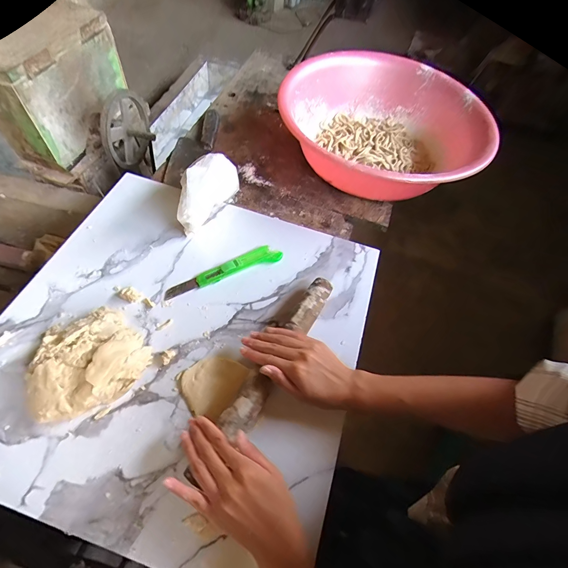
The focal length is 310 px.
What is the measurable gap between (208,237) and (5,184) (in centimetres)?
70.6

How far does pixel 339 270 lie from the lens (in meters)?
0.526

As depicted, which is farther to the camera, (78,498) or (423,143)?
(423,143)

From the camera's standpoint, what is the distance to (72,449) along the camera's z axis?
370mm

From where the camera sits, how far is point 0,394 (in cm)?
38.9

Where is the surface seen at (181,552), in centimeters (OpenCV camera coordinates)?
(-10.9, 28.4, 33.1)

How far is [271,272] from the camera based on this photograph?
511 millimetres

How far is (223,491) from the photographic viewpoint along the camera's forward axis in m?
0.308

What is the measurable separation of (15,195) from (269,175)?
698mm

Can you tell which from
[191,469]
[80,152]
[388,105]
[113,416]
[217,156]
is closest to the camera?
[191,469]

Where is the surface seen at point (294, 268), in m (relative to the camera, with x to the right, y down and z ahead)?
(0.018, -0.026, 0.521)

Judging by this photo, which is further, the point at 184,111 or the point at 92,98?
the point at 184,111

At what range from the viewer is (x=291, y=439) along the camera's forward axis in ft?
1.291

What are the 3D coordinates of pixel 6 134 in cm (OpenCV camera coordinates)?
(-66.7, -36.1, 75.5)

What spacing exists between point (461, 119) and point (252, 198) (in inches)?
18.39

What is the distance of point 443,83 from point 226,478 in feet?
2.704

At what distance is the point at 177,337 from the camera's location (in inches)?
17.66

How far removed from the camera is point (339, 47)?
0.657m

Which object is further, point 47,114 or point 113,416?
point 47,114

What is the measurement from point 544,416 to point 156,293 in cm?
48.8

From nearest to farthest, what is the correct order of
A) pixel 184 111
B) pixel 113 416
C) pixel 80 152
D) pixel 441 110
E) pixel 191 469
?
pixel 191 469
pixel 113 416
pixel 441 110
pixel 80 152
pixel 184 111

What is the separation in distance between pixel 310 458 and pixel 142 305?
0.314 m

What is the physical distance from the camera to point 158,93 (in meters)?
1.831
